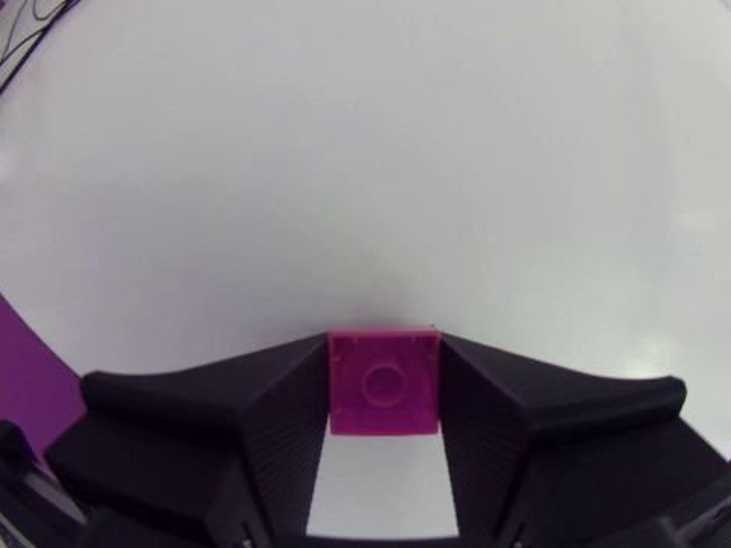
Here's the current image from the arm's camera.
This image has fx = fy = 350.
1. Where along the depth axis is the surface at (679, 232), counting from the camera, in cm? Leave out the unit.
12.2
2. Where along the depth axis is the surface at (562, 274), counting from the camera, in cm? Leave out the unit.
12.5
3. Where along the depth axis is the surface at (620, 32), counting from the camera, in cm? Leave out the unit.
13.3
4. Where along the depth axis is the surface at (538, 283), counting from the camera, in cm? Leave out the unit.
12.5
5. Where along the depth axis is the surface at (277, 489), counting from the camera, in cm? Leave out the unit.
5.8
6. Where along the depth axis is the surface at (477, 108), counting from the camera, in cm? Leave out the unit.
13.2
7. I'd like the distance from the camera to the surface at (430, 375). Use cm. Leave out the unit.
9.8
